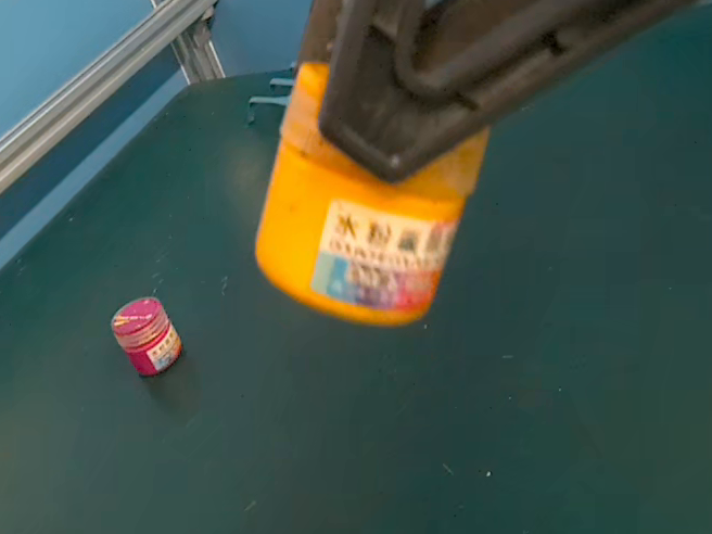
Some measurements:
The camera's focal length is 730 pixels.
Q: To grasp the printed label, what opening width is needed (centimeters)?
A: 1.7 cm
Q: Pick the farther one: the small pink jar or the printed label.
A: the small pink jar
